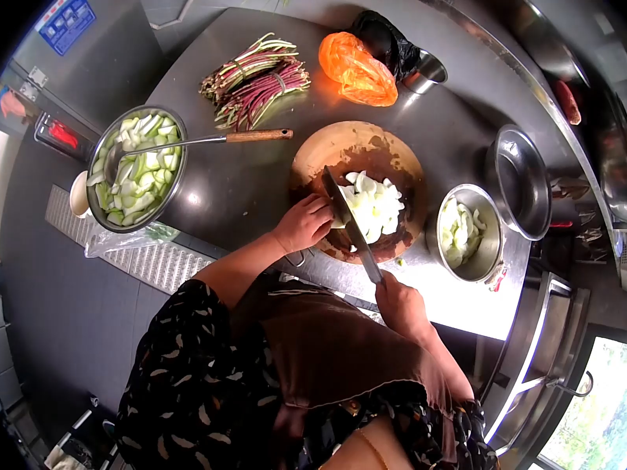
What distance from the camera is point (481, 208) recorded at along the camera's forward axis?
54.2cm

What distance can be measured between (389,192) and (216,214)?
386mm

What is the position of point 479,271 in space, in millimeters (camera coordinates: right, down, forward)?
(467, 97, 557)

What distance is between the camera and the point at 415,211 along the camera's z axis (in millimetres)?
536

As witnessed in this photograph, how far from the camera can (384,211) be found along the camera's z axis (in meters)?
0.503

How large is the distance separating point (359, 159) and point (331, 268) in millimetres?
253

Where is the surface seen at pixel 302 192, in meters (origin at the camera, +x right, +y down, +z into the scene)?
(-0.024, -0.088, 0.492)

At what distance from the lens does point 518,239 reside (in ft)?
2.177

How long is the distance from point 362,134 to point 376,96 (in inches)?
6.74

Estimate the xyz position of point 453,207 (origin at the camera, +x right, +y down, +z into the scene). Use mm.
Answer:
(365, -76, 554)

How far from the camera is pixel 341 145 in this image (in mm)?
512

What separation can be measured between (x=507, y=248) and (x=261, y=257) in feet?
2.640

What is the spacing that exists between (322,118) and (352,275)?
0.399 m

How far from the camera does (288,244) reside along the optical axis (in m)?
0.429

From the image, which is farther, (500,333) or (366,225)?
(500,333)

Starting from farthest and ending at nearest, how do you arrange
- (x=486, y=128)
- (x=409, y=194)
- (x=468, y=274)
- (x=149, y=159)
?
1. (x=486, y=128)
2. (x=468, y=274)
3. (x=409, y=194)
4. (x=149, y=159)

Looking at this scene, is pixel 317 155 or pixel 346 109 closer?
pixel 317 155

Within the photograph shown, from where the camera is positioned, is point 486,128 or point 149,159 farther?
point 486,128

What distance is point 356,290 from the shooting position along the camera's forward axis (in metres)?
0.547

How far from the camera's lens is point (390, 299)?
35.2 cm

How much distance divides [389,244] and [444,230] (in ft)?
0.560

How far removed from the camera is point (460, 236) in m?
0.542

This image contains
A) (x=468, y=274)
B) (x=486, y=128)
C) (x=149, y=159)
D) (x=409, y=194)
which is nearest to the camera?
(x=149, y=159)
